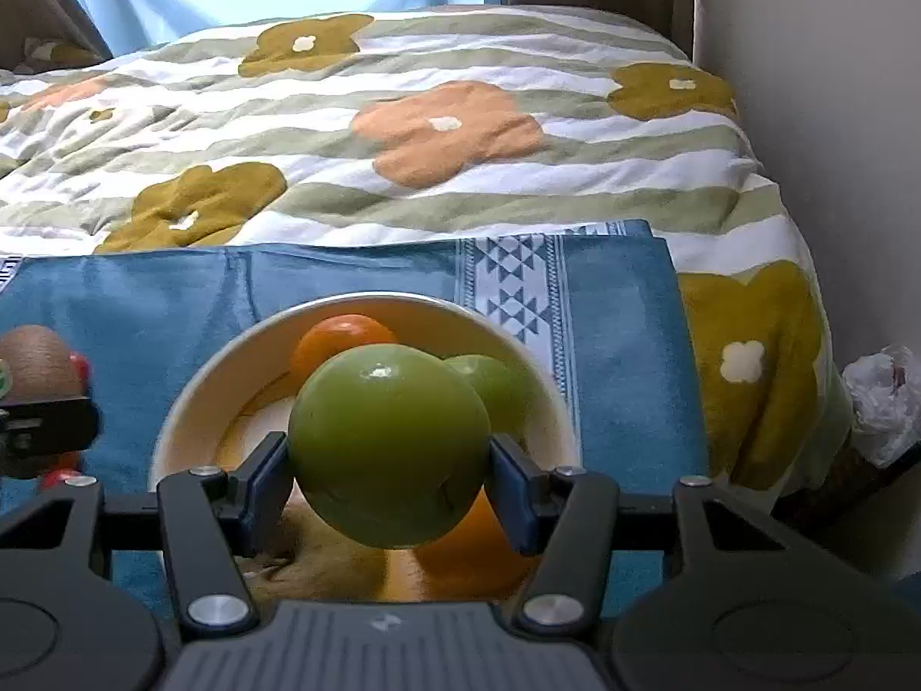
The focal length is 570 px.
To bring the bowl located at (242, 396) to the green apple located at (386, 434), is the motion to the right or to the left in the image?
right
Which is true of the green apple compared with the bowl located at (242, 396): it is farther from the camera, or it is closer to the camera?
closer
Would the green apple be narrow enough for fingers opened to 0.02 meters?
no
